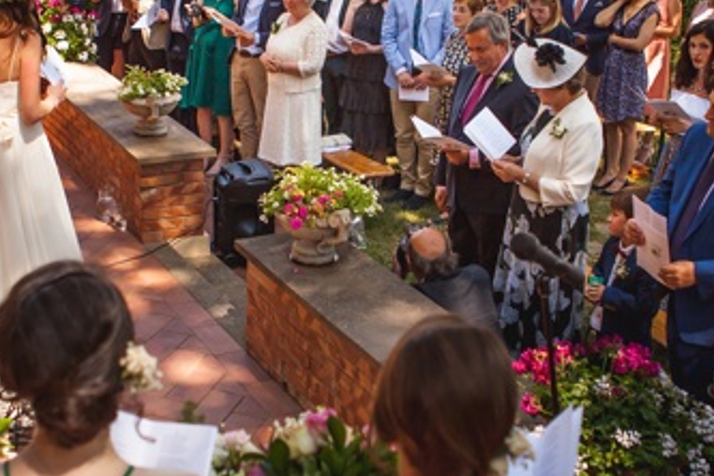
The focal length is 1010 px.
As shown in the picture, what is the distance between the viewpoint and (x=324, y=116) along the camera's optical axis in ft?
36.7

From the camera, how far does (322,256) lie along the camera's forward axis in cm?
570

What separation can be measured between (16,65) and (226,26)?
13.1ft

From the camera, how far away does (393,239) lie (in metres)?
8.30

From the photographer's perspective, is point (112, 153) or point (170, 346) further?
point (112, 153)

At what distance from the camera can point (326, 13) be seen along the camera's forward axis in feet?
33.5

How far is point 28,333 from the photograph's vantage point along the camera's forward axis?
6.22 ft

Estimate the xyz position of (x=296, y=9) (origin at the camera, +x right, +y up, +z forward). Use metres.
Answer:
(-0.49, 1.84, 8.04)

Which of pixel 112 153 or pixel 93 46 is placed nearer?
pixel 112 153

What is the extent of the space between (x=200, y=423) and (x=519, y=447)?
108 cm

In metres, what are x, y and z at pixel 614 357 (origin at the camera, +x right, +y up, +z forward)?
(0.98, -0.45, 3.90)

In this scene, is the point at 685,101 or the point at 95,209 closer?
the point at 685,101

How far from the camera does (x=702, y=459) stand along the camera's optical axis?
3.67 m

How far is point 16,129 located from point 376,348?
212cm

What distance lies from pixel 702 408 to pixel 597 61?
6.80 m

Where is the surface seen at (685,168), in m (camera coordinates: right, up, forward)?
(1.53, 0.33, 4.78)

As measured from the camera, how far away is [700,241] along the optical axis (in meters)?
4.61

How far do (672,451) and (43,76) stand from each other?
3.65m

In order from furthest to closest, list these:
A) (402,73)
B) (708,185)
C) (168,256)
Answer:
(402,73) > (168,256) > (708,185)

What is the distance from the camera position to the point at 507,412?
183 centimetres

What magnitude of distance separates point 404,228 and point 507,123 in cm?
267

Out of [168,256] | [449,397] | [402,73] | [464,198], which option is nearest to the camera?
[449,397]

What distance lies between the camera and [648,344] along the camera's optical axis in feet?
17.8
